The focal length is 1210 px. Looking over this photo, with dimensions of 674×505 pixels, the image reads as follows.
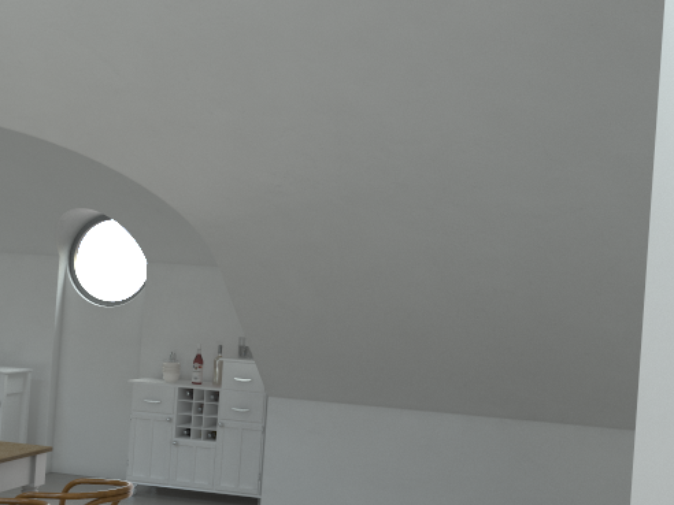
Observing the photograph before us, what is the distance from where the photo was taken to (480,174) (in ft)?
22.2

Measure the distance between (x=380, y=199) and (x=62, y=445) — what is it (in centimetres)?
474

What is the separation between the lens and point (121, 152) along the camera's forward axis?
286 inches

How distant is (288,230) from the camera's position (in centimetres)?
752

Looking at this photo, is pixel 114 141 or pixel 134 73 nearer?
pixel 134 73

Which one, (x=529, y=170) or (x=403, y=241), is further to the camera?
(x=403, y=241)

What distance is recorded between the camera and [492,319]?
780cm

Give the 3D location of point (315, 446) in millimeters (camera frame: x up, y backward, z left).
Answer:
(-1459, -9070, 159)

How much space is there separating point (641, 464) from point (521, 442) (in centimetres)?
520

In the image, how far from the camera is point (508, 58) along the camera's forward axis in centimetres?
604

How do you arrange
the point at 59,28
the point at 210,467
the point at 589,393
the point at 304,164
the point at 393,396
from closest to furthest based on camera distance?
1. the point at 59,28
2. the point at 304,164
3. the point at 589,393
4. the point at 393,396
5. the point at 210,467

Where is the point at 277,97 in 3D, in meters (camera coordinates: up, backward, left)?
(0.84, -6.61, 0.32)

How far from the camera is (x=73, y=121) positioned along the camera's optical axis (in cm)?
712

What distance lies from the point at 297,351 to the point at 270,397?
752 millimetres

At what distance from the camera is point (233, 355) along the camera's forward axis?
10022 millimetres

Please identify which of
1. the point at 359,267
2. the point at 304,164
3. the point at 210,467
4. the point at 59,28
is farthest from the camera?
the point at 210,467

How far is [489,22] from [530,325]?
250 cm

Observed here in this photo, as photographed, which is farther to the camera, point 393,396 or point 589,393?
point 393,396

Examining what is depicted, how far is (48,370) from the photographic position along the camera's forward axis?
34.2 ft

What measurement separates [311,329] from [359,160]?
1823 millimetres

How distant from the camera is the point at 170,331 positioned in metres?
10.2

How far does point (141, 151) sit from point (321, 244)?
1237mm

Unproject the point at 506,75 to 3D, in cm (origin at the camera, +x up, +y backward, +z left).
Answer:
(89, -614, -85)
